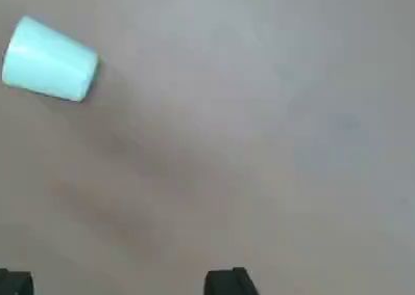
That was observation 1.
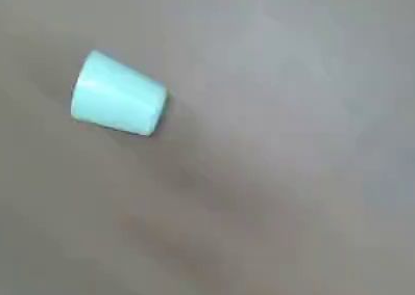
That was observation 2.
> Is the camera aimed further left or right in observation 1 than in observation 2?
Right.
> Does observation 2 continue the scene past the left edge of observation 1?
Yes.
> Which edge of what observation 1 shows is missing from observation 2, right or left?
Right.
